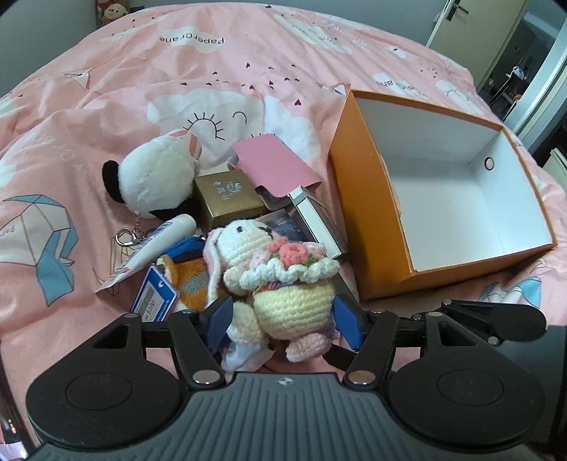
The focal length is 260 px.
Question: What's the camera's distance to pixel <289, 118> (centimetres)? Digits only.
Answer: 35.3

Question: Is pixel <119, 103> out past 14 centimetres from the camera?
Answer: Yes.

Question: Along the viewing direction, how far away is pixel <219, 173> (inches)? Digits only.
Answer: 11.0

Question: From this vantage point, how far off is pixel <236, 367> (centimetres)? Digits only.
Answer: 18.0

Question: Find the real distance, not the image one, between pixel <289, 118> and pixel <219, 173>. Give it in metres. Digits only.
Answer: 0.147

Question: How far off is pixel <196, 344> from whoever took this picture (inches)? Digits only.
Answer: 3.0

